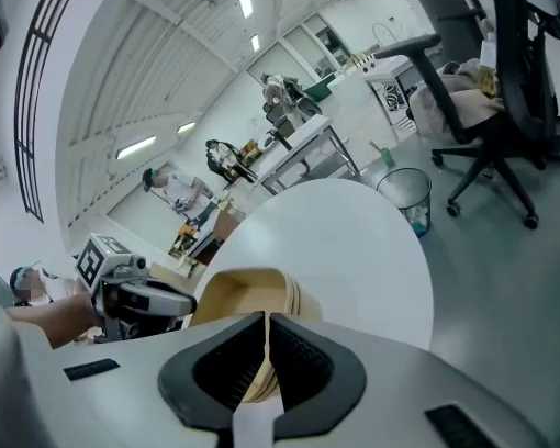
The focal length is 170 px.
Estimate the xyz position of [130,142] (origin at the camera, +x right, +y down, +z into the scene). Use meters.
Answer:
(-2.890, -1.668, 2.370)

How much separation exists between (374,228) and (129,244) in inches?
166.87

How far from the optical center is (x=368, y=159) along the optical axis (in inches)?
69.63

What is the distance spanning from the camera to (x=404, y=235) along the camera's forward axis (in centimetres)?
13.8

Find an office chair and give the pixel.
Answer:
[497,81]

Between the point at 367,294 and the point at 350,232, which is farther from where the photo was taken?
the point at 350,232

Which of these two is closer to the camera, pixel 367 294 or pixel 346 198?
pixel 367 294

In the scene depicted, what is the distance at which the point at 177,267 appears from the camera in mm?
3284

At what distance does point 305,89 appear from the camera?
448.4 cm

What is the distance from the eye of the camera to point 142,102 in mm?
1995

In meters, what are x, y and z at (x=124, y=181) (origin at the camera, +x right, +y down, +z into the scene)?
(-4.123, -1.209, 3.352)

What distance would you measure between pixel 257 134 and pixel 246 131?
40.9 centimetres

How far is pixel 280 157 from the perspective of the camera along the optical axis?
1226mm

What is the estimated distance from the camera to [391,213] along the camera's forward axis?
0.531 feet

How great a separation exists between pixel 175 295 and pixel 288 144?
1.192 m

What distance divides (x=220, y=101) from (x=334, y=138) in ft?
18.329

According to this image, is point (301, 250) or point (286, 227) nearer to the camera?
point (301, 250)

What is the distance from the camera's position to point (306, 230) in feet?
0.842
